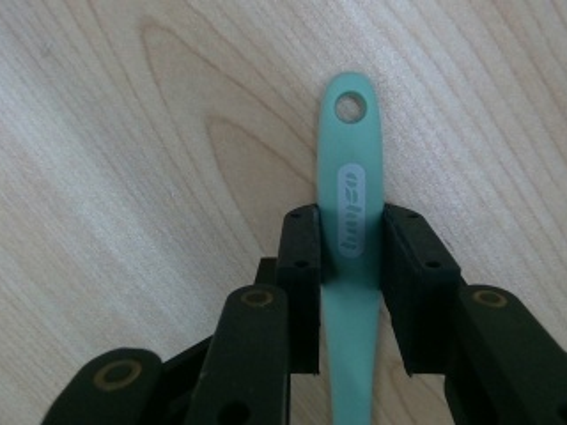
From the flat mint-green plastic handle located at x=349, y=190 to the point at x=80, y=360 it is 10 centimetres.
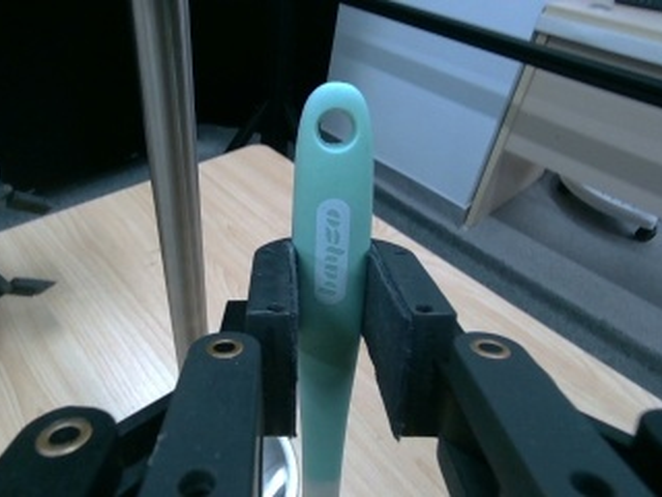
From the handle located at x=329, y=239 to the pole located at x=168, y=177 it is 10 centimetres.
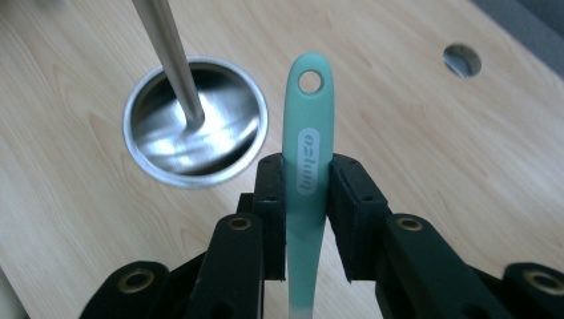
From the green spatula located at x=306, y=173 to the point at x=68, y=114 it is 30 centimetres.
